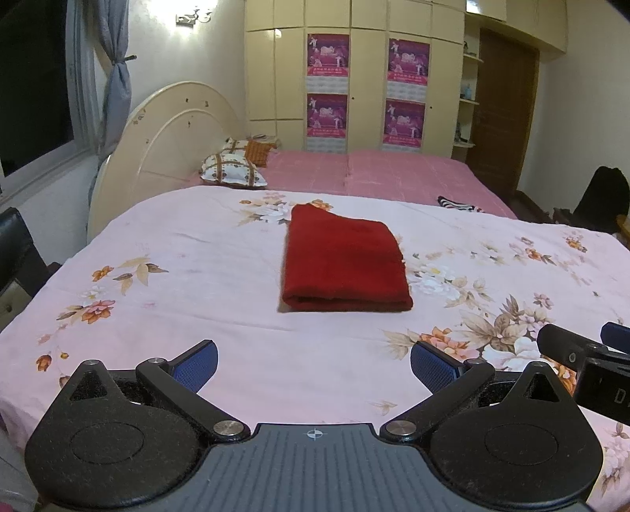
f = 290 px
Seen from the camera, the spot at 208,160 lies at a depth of 65 in.
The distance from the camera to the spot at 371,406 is 13 in.
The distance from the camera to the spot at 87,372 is 3 in.
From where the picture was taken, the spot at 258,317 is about 18 in away.
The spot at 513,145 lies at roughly 110 in from the camera.
